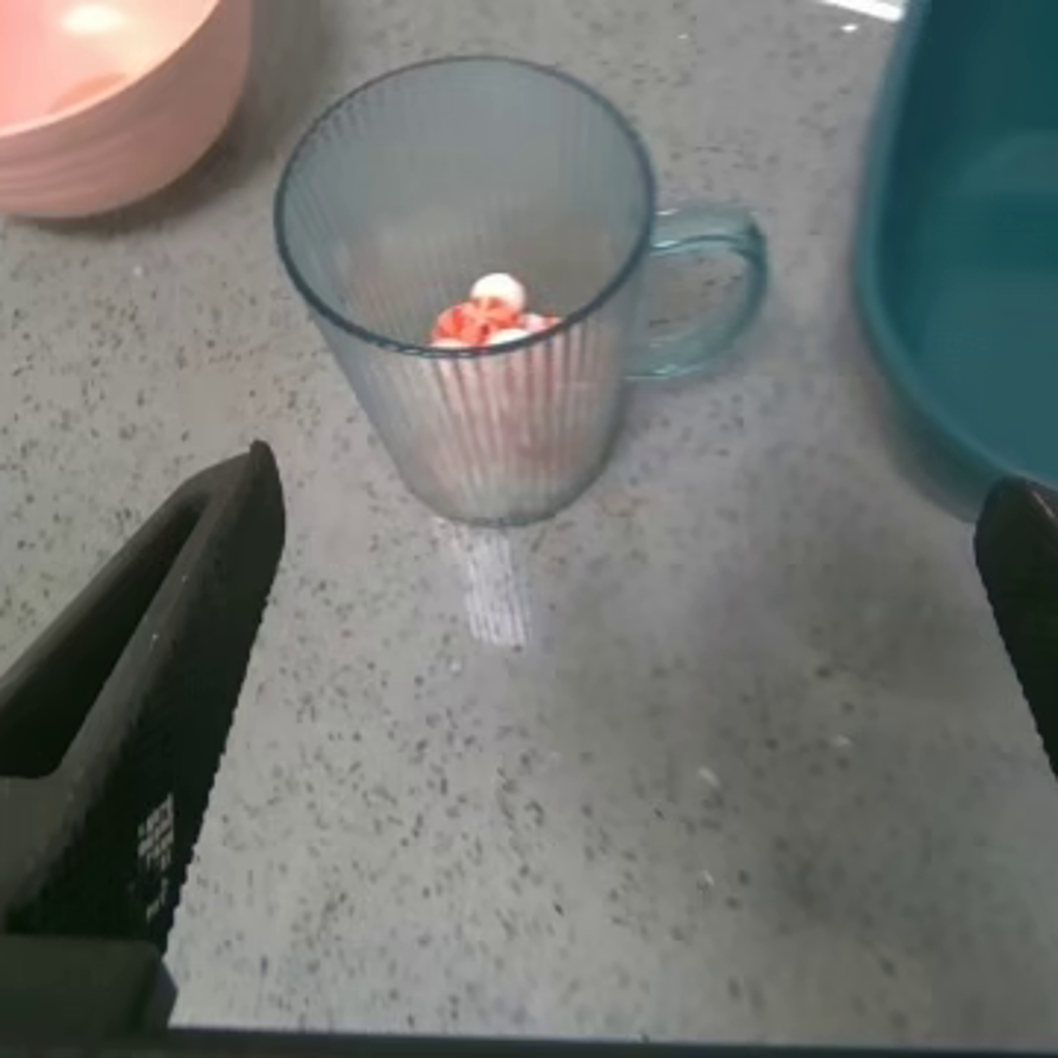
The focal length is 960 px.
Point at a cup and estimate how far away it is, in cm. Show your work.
Location: (468, 174)
Edges: (338, 104), (622, 393)
Span in pixels = sqrt((622 - 338)^2 + (393 - 104)^2) = 405 px
Actual span: about 9.7 cm
Distance from the camera = focal length * actual span / span in pixels = 960 * 9.7 / 405 = 23.0 cm
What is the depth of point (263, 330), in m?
0.328
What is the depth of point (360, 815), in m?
0.264
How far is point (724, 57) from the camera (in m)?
0.373
